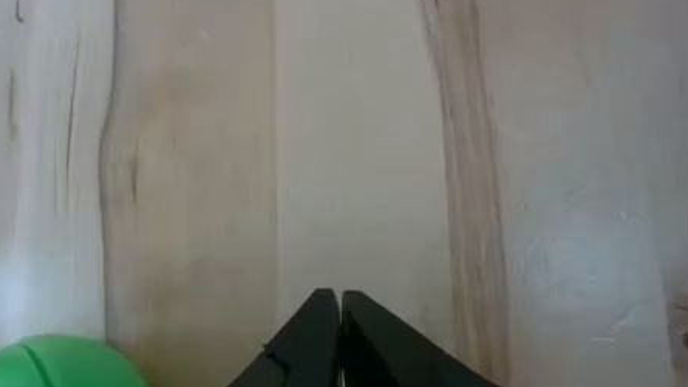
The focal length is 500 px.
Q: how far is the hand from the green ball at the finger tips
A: approx. 6.3 cm
